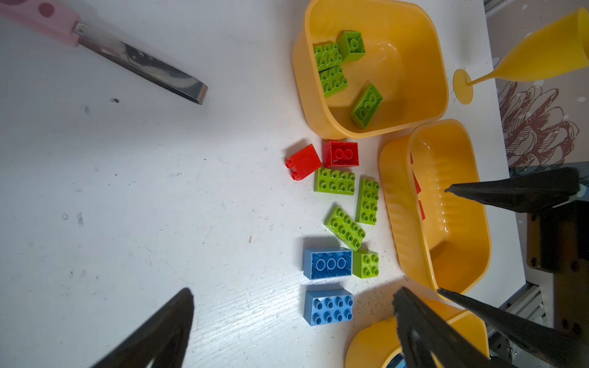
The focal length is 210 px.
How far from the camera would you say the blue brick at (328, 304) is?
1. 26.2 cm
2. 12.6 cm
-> 1.
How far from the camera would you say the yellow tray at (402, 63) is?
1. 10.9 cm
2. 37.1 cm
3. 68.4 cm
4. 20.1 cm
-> 2.
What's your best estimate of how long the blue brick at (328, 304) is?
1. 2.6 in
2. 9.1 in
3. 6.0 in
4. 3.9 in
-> 1.
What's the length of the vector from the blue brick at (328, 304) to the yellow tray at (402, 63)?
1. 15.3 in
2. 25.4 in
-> 1.
